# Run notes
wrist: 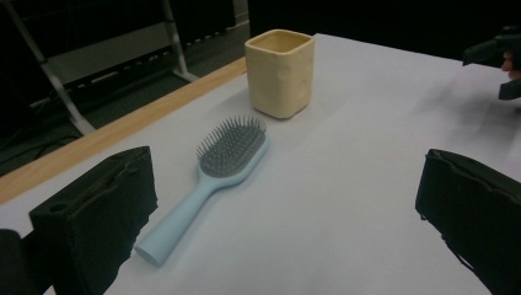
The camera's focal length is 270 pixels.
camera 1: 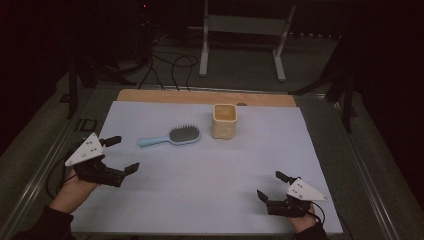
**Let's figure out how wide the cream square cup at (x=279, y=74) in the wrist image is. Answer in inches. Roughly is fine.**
4

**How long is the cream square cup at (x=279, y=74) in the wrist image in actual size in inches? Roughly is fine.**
6

